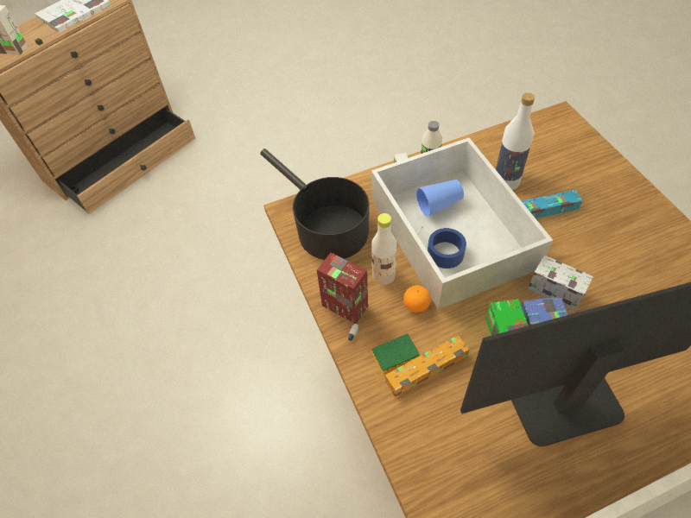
Query: Between the point at <646, 327> and the pot @ <327, 213>, what's the distance?
[A] 145 cm [B] 52 cm [C] 87 cm
Result: C
Query: Out of the pot @ <327, 213> and the point at <646, 327>, which one is the farther away?
[A] the point at <646, 327> [B] the pot @ <327, 213>
Result: B
Query: Checking: how far is the box @ <554, 204> from my camera right now?
[A] 452 cm [B] 316 cm [C] 222 cm [D] 155 cm
Result: D
Query: What depth would a depth sensor at the camera report for the monitor @ <577, 363>?
[A] 109 cm [B] 39 cm [C] 65 cm [D] 23 cm
Result: A
Query: The point at <361, 310> is how far from the camera?
[A] 140 cm [B] 296 cm
Result: A
Query: Give an estimate of the distance between the monitor @ <577, 363> and the box @ <554, 204>.
[A] 59 cm [B] 95 cm [C] 23 cm [D] 36 cm
Result: A
Query: Range to the point at <523, 402>?
[A] 217 cm [B] 641 cm [C] 373 cm [D] 126 cm
Result: D
Query: How long would a straight line from the point at <61, 424> to the point at <523, 402> be?
[A] 277 cm [B] 466 cm [C] 783 cm [D] 165 cm
Result: D
